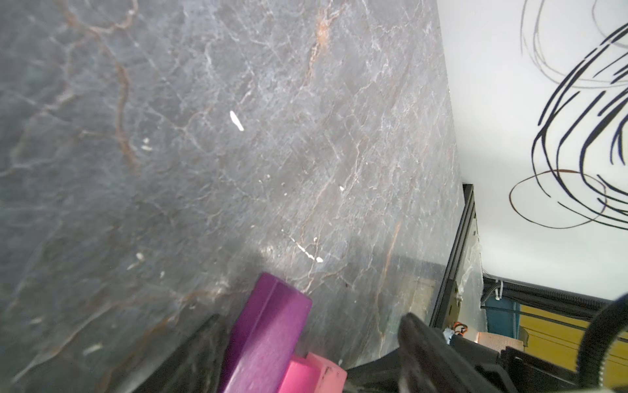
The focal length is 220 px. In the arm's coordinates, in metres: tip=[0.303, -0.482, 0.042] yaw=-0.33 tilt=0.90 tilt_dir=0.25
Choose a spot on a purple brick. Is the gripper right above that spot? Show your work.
Purple brick: pixel (268, 333)
Going straight down, the gripper lands at: (292, 312)
Error right in the picture ≈ -0.012 m
Error up in the picture ≈ -0.005 m
Picture right, in the arm's axes = (cos(yaw), sin(yaw)) = (cos(-0.33), sin(-0.33)) = (0.946, -0.324)
Picture up, in the arm's axes = (-sin(yaw), cos(yaw)) = (0.324, 0.946)
Move = error right · picture right + error up · picture up = -0.012 · (0.946, -0.324) + (-0.005) · (0.324, 0.946) = (-0.013, -0.001) m
Target = tip + move = (0.303, -0.482) + (-0.013, -0.001) = (0.290, -0.483) m
Distance to move = √((-0.013)² + (-0.001)²) = 0.013 m
Lined up (within 0.02 m)? 0.013 < 0.02, so yes
